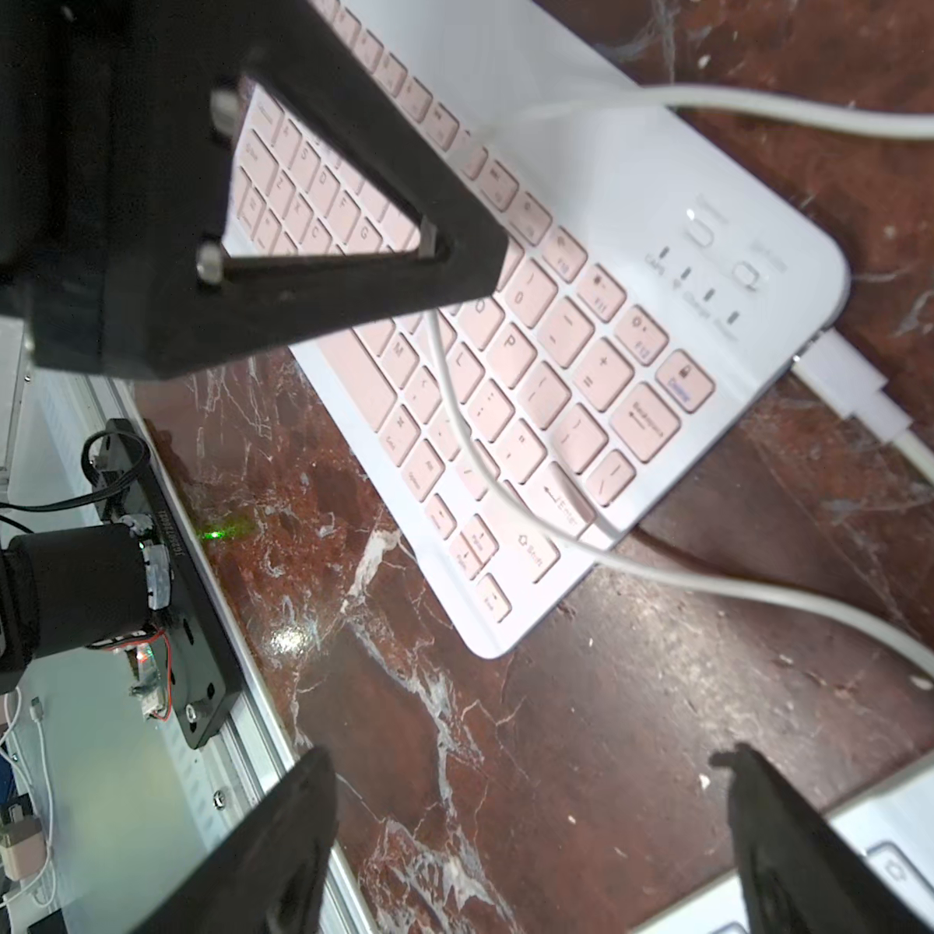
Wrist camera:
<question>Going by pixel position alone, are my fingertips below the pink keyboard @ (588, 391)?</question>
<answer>Yes</answer>
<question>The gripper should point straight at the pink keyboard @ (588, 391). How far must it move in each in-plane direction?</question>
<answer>Right: 1.6 centimetres, then up: 4.0 centimetres</answer>
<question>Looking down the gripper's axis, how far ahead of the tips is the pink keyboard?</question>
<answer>Roughly 7.9 centimetres</answer>
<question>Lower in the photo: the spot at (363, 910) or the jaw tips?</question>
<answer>The spot at (363, 910)</answer>
